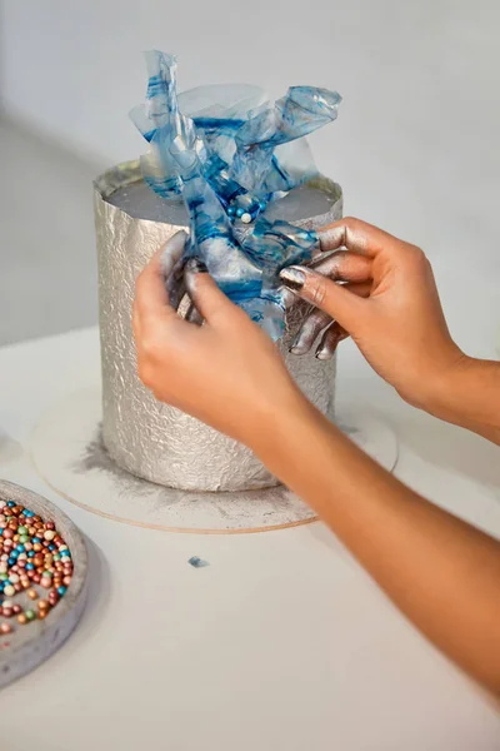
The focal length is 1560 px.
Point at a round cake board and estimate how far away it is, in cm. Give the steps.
Pixel: (165, 505)
Endpoints: (35, 464), (390, 470)
Size in the image = sqrt((390 - 35)^2 + (470 - 464)^2) = 355 px
Physical size: about 24.0 cm
Depth = focal length * physical size / size in the image = 1560 * 24.0 / 355 = 105.5 cm
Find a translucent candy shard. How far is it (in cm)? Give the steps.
Pixel: (233, 175)
Endpoints: (170, 55), (280, 336)
Size in the image = sqrt((280 - 170)^2 + (336 - 55)^2) = 302 px
Physical size: about 18.4 cm
Depth = focal length * physical size / size in the image = 1560 * 18.4 / 302 = 95.0 cm
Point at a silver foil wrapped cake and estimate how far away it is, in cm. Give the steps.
Pixel: (230, 233)
Endpoints: (170, 485), (238, 86)
Size in the image = sqrt((238 - 170)^2 + (485 - 86)^2) = 405 px
Physical size: about 25.3 cm
Depth = focal length * physical size / size in the image = 1560 * 25.3 / 405 = 97.5 cm
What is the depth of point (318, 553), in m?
0.997
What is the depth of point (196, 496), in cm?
104.9
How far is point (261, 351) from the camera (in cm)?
85.3
